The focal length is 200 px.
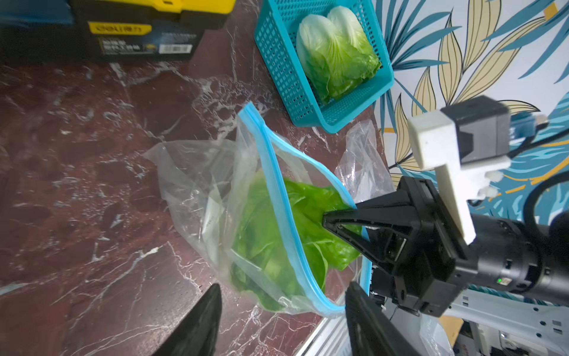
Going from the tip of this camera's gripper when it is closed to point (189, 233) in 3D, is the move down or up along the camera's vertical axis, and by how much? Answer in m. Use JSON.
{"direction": "down", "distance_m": 0.030}

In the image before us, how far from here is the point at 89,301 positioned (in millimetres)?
232

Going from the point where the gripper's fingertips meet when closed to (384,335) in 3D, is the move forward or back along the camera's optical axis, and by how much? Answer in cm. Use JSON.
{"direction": "back", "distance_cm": 3.2}

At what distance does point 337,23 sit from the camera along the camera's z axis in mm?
481

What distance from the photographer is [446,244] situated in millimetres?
145

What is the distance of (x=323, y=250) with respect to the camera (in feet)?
0.69

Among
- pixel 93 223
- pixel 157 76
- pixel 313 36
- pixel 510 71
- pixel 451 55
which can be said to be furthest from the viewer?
pixel 451 55

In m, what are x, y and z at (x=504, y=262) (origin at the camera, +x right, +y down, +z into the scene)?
(0.167, 0.061, 0.151)

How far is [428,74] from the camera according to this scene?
566mm

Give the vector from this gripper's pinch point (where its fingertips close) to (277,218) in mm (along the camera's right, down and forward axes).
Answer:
(-5, -20, 63)

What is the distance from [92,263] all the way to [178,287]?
10.5 centimetres

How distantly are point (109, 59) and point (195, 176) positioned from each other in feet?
0.56

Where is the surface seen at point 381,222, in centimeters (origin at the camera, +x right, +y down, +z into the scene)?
(8.4, 3.7, 17.2)

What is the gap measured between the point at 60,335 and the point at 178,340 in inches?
11.24

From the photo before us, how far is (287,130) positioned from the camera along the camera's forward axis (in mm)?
437

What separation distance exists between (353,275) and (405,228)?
424 mm

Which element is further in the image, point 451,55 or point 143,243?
point 451,55

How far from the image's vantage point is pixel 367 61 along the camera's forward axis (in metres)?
0.43

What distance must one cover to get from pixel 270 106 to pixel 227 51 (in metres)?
0.12

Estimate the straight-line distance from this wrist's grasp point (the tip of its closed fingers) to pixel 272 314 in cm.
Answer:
33.9

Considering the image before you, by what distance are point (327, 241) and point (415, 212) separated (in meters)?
0.09

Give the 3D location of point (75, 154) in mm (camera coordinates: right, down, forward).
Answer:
(-248, -25, 236)

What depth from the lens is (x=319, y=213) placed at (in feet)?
0.68

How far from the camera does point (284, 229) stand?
0.16m

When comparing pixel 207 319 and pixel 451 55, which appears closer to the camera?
pixel 207 319

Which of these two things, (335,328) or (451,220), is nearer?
(451,220)

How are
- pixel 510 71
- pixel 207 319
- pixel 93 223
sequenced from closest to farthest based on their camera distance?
pixel 207 319 < pixel 93 223 < pixel 510 71
